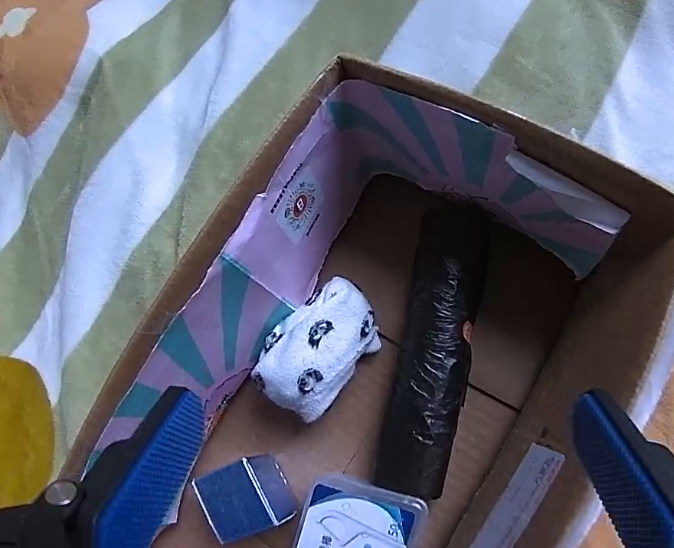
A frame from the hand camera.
- measured depth of the spot at [236, 138]: 29.7 centimetres.
- distance from the spot at [371, 301] to the spot at [483, 533]: 13.4 centimetres.
- depth excess of the spot at [505, 461] over the spot at [616, 497]: 11.7 centimetres.
- est. distance the spot at [236, 138] to the spot at [505, 461]: 24.9 centimetres.
- the spot at [483, 533] depth (from camera): 16.6 centimetres.
- line length the spot at [616, 497] to the spot at [477, 460]: 15.5 centimetres.
- closest to lens, the spot at [227, 405] or the spot at [477, 460]: The spot at [477, 460].
